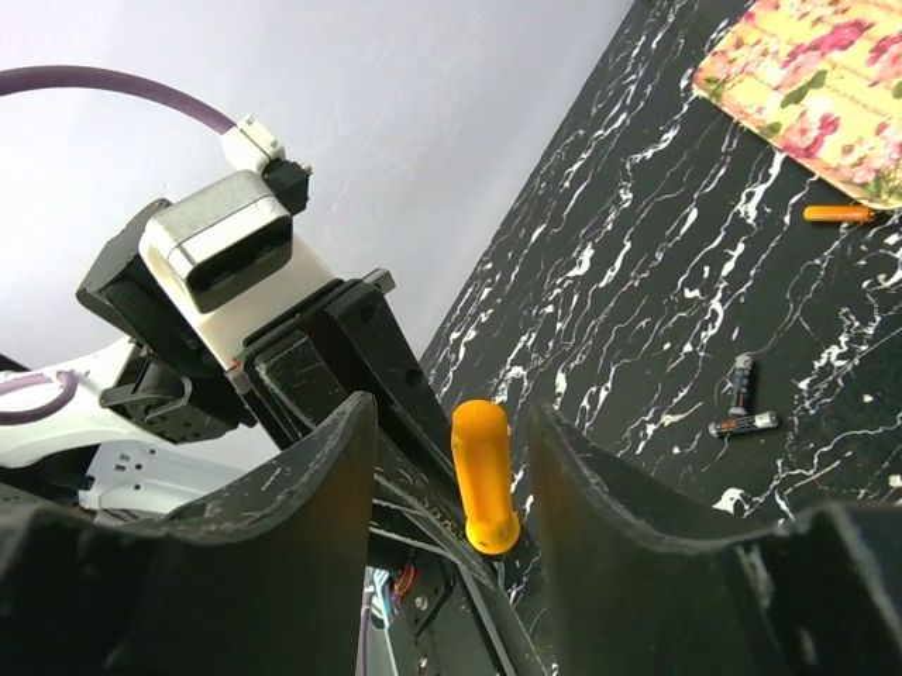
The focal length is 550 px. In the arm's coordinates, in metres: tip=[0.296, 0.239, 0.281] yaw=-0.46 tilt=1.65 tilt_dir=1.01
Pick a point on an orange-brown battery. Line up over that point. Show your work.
Orange-brown battery: at (819, 214)
Going straight down, the gripper lands at: (460, 421)
Error right in the image ≈ 0.093 m
Error up in the image ≈ 0.237 m
Image right, in the arm's axes = (cos(yaw), sin(yaw)) = (cos(-0.46), sin(-0.46)) = (0.896, -0.444)
Image up, in the arm's axes = (-sin(yaw), cos(yaw)) = (0.444, 0.896)
Move = error right * image right + error up * image up = 0.093 * (0.896, -0.444) + 0.237 * (0.444, 0.896) = (0.189, 0.171) m
New position = tip + move = (0.296, 0.239) + (0.189, 0.171) = (0.485, 0.410) m
Length of the move = sqrt(0.189^2 + 0.171^2) = 0.255 m
Lined up to begin with (within 0.02 m)? 0.255 >= 0.02, so no
